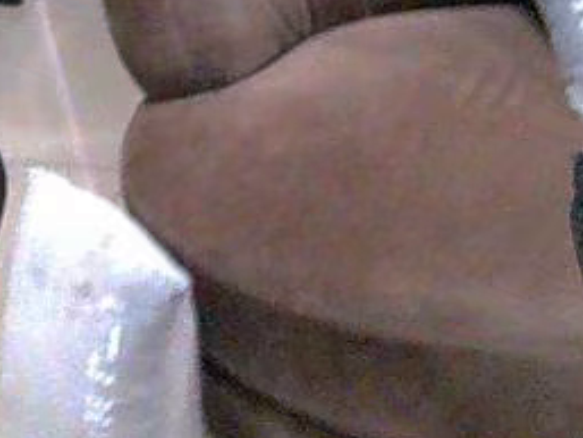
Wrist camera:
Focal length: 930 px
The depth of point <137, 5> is 93.6 cm.
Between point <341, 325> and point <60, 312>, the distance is 25.3 cm.
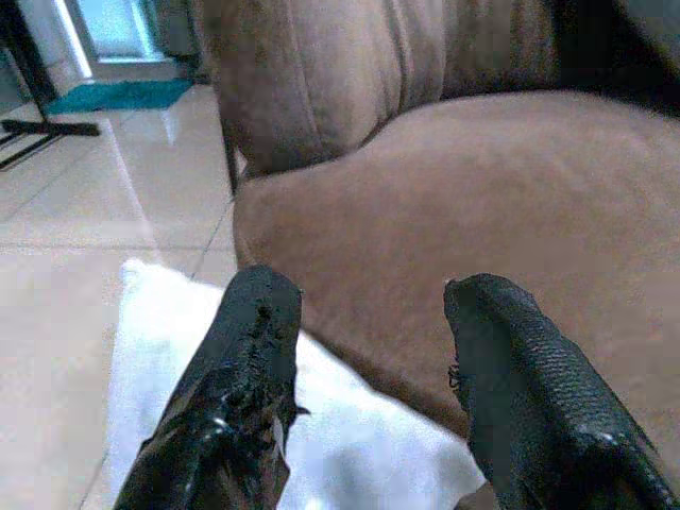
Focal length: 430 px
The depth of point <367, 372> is 27.0 cm.
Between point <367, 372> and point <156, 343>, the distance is 13.4 cm.
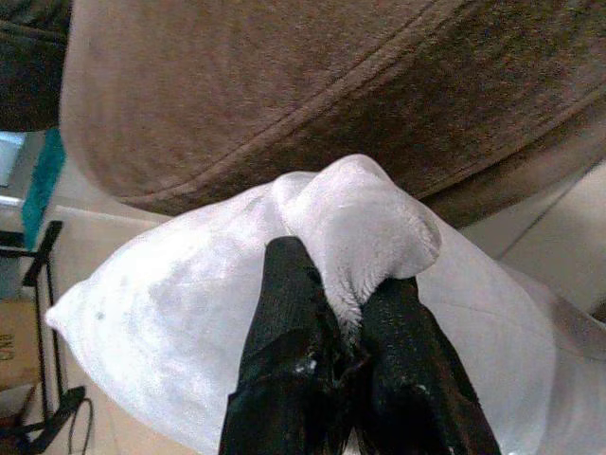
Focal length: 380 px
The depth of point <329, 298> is 6.8 cm.
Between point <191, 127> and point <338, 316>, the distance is 16.0 cm.
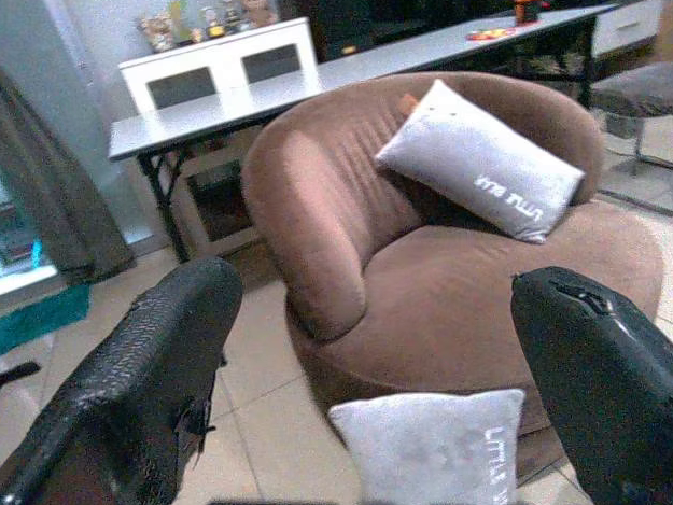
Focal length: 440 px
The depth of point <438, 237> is 104.8 cm.
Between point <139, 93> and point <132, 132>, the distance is 42.8 cm.
